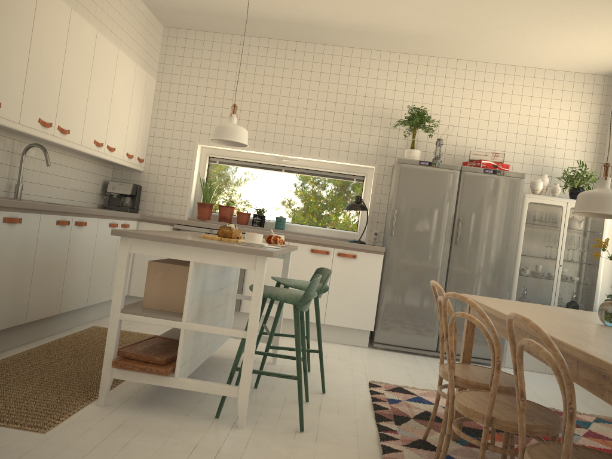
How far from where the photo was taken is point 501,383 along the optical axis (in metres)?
2.37

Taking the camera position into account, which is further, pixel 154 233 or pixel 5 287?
pixel 5 287

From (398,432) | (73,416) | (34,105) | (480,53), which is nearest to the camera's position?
(73,416)

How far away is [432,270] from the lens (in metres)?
4.78

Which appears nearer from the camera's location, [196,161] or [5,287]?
[5,287]

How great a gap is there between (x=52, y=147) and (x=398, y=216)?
3.01 meters

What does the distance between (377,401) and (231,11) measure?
366 centimetres

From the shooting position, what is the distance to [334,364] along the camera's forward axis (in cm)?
406

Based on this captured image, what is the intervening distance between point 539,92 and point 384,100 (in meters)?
1.53

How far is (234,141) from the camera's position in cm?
309

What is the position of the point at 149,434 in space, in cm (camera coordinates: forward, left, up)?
(234, 69, -92)

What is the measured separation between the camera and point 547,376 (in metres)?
4.65

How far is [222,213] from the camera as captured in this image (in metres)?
5.43

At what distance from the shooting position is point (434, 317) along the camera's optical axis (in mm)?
4778

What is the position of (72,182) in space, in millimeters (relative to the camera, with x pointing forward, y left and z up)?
(4747, 2096, 385)

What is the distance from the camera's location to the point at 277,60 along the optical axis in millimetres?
5442

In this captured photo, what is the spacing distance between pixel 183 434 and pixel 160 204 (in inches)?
136

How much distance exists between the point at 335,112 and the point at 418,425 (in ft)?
11.1

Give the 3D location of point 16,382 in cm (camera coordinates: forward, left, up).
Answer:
(274, 150, -81)

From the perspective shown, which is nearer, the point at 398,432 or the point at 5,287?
the point at 398,432

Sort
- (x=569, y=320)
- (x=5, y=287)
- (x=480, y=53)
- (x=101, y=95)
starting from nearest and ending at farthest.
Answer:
1. (x=569, y=320)
2. (x=5, y=287)
3. (x=101, y=95)
4. (x=480, y=53)

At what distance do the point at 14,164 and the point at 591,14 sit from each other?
4.46m

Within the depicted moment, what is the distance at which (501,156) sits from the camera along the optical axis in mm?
4834
